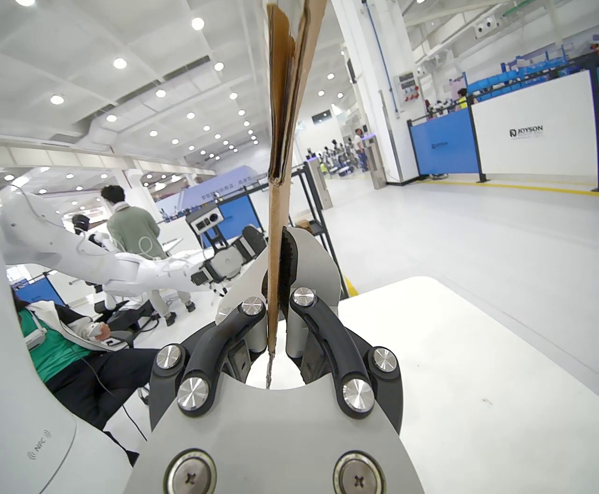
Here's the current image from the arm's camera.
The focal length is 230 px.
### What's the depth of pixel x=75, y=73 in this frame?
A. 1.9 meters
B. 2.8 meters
B. 2.8 meters

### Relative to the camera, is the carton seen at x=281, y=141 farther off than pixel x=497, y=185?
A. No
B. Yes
A. No

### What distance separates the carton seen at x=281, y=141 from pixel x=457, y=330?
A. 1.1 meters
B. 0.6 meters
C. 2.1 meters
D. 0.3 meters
B. 0.6 meters

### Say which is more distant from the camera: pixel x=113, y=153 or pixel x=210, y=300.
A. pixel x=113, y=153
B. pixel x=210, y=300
A. pixel x=113, y=153

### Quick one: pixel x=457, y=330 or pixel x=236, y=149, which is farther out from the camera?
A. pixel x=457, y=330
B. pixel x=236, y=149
B. pixel x=236, y=149

